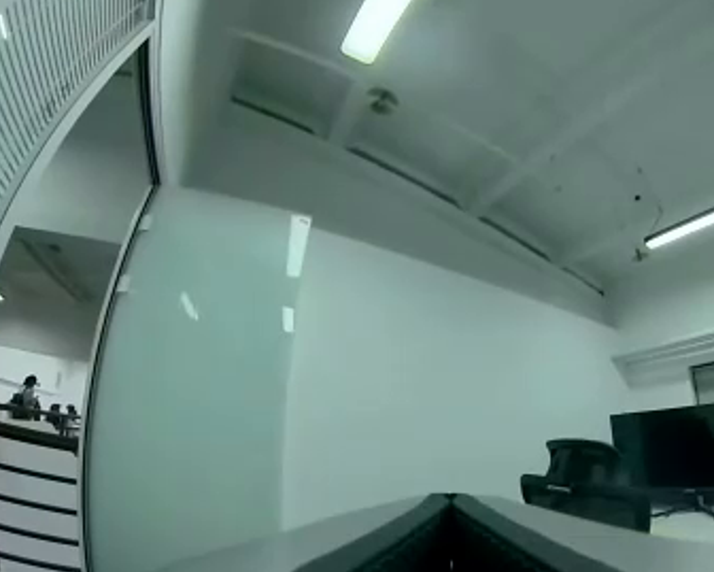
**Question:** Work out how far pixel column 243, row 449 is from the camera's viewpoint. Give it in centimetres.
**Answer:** 142.4 cm.

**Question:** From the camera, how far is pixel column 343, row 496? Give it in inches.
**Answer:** 66.1 in.

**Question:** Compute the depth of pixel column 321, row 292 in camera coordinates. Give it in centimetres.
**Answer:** 218.5 cm.

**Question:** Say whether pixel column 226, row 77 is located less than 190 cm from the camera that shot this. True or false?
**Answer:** False.

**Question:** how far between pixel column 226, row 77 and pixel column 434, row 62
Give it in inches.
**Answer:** 63.6 in.

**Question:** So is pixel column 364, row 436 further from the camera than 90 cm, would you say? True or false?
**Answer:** True.

